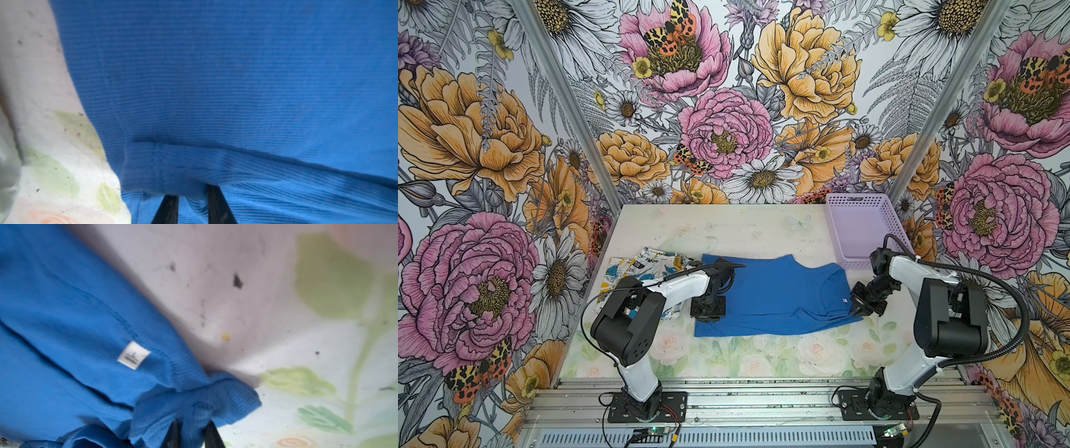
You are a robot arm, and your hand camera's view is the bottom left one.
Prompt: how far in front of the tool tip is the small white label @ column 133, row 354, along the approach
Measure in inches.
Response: 0.6

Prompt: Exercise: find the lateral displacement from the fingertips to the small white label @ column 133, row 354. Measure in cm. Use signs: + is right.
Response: -3.3

